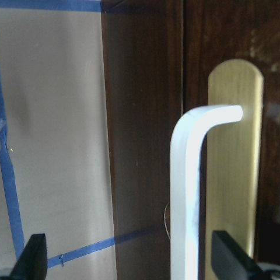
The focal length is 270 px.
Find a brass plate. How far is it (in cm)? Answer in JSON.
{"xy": [235, 164], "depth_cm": 12.9}
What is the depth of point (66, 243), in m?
0.276
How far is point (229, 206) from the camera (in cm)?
13.5
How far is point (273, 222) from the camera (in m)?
0.120
